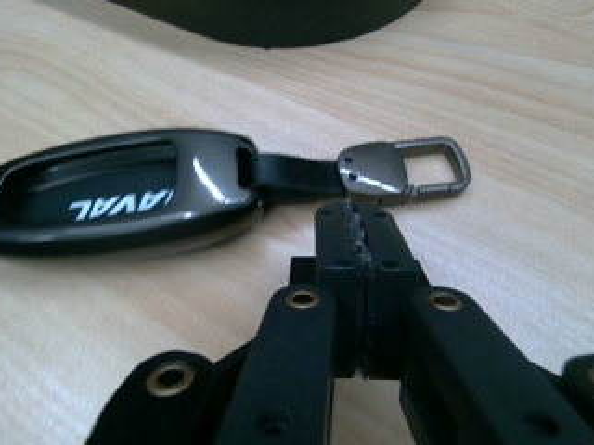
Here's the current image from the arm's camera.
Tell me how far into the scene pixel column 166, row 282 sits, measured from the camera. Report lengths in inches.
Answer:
I'd estimate 4.7 in.
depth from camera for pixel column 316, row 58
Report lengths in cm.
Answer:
Somewhere near 16.2 cm.
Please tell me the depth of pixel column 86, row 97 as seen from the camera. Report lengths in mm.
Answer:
The camera is 160 mm from pixel column 86, row 97.
